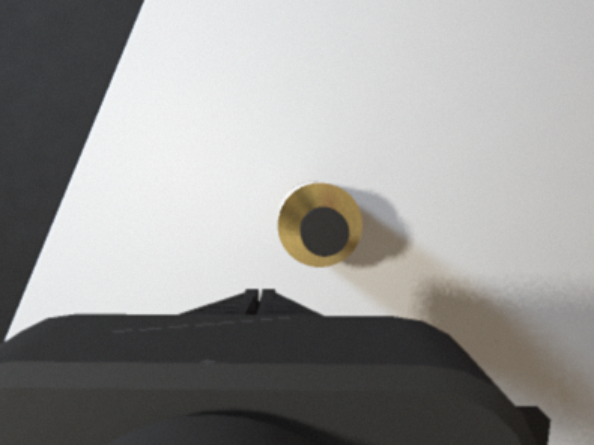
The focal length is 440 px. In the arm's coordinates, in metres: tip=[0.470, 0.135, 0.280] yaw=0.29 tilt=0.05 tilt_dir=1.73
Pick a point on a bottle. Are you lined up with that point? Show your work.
Bottle: pixel (319, 224)
Where the gripper would land: (274, 234)
Offset right in the picture ≈ 0.030 m
Offset up in the picture ≈ 0.023 m
Picture right, in the arm's axes = (cos(yaw), sin(yaw)) = (cos(0.29), sin(0.29)) = (0.958, 0.286)
Picture up, in the arm's axes = (-sin(yaw), cos(yaw)) = (-0.286, 0.958)
Move = offset right × picture right + offset up × picture up = 0.030 × (0.958, 0.286) + 0.023 × (-0.286, 0.958) = (0.022, 0.031) m
New position = tip + move = (0.470, 0.135) + (0.022, 0.031) = (0.492, 0.166) m
Distance to move = √(0.022² + 0.031²) = 0.038 m
Lined up (within 0.02 m)? 0.038 ≥ 0.02, so no
